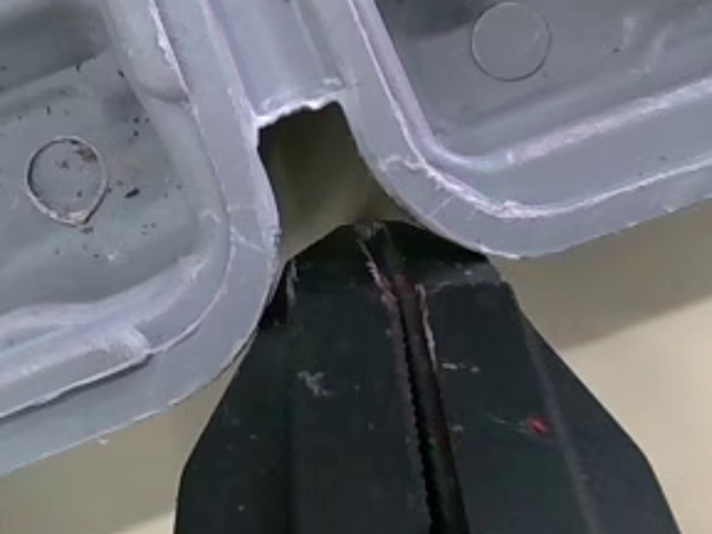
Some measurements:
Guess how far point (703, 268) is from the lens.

104 millimeters.

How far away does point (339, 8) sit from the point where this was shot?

79 millimeters.

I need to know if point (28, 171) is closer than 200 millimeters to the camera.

Yes.

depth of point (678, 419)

106 millimeters.

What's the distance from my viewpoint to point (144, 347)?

79 millimeters.

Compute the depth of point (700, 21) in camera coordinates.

100 millimeters.

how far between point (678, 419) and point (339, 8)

58 millimeters.

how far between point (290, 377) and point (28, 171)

42 millimeters.

